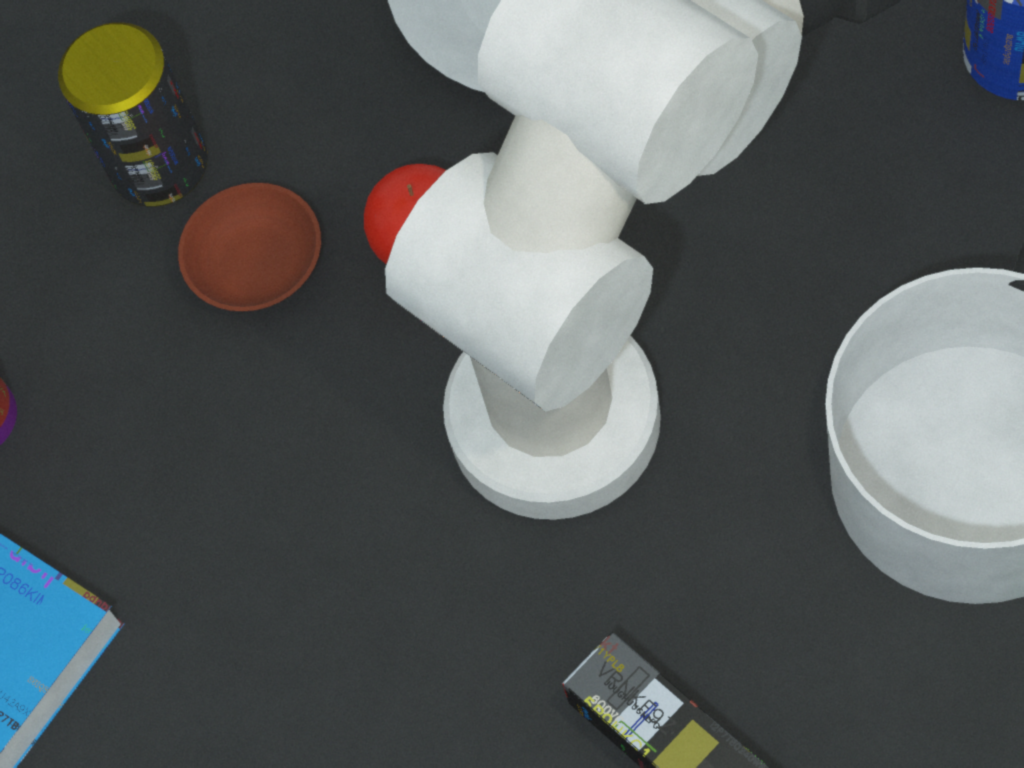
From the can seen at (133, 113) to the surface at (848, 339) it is 1.5 ft.
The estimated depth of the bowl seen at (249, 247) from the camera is 5.0 ft.
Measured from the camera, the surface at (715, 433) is 4.7 ft away.
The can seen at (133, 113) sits 4.7 ft from the camera.
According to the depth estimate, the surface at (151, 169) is 4.9 ft from the camera.
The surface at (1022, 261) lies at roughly 4.4 ft from the camera.
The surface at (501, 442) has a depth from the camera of 4.6 ft.
